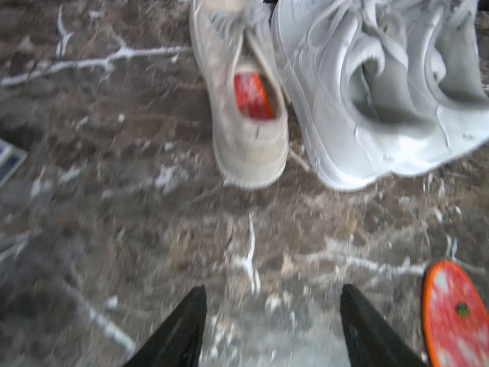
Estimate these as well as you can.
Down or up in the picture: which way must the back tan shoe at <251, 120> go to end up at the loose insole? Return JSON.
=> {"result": "down"}
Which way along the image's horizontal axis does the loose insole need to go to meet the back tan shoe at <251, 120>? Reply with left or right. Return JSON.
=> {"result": "left"}
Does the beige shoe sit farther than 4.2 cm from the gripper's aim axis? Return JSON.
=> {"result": false}
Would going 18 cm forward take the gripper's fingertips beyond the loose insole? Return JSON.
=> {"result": true}
